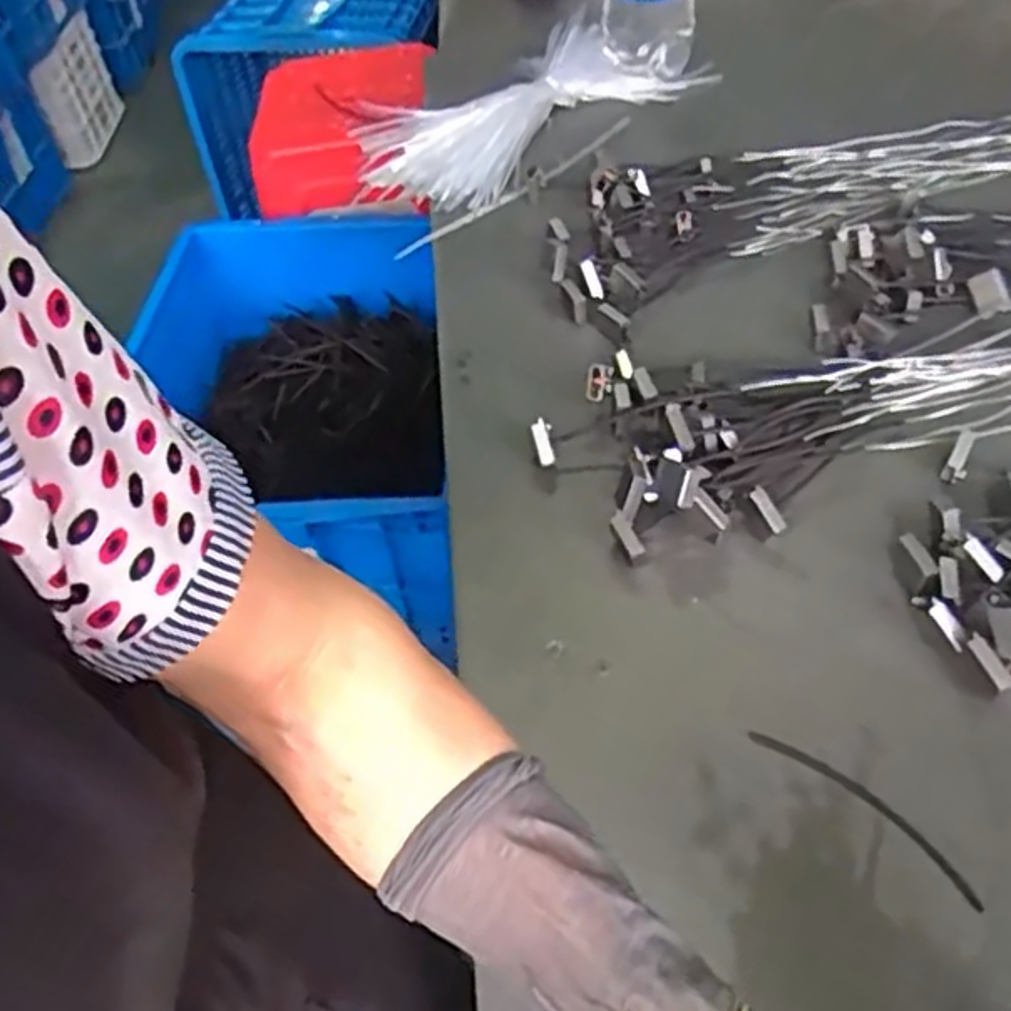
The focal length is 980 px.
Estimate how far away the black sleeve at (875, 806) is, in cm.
56.5
